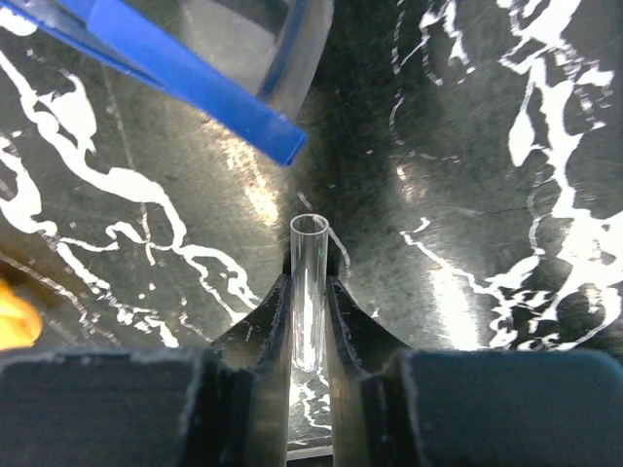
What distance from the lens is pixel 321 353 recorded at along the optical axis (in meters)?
0.164

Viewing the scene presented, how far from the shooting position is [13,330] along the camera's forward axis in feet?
0.503

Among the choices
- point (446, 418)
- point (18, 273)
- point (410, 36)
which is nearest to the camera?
point (446, 418)

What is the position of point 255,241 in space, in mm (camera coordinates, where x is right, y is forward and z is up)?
(-22, 142, -2)

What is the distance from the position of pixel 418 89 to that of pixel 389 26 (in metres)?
0.019

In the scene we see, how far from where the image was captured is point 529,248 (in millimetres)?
136

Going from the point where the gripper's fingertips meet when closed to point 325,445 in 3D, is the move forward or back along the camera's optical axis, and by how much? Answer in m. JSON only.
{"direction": "forward", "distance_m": 0.091}

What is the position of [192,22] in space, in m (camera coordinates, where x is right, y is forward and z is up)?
(-0.033, 0.102, 0.058)

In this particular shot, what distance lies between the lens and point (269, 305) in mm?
109

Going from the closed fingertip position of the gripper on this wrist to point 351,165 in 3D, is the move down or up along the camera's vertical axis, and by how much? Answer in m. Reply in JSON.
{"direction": "up", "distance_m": 0.042}

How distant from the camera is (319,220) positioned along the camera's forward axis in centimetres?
13.4

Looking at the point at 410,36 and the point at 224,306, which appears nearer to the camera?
the point at 410,36

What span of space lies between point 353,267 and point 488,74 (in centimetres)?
7.7

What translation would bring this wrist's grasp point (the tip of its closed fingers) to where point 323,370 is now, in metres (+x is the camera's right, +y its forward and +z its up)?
(0.006, 0.033, -0.044)

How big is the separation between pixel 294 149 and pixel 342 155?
0.049 metres

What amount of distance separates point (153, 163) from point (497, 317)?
5.69 inches

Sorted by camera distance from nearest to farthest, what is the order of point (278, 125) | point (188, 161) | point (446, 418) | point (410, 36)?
point (446, 418)
point (278, 125)
point (410, 36)
point (188, 161)

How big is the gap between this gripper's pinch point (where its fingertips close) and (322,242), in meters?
0.024

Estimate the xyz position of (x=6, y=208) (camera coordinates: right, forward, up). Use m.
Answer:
(-0.116, 0.142, 0.011)

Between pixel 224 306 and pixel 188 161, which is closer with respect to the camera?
pixel 188 161

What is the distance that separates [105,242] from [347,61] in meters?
0.112

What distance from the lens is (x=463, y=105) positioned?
0.110m

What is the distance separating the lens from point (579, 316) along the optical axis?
0.501 ft

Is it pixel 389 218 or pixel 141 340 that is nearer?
pixel 389 218

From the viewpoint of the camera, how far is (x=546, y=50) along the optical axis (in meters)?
0.100

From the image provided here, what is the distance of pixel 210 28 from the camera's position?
102 mm

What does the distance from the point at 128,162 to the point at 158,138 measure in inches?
0.60
